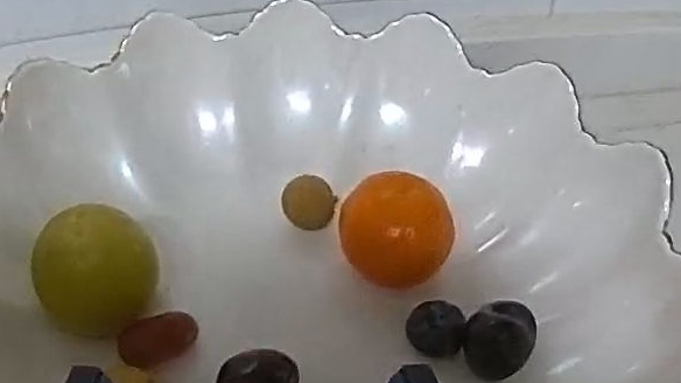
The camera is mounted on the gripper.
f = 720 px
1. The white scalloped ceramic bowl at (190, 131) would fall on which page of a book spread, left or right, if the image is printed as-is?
left
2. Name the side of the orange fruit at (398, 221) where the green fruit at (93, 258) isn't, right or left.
right
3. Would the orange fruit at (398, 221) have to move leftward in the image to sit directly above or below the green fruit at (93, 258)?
yes
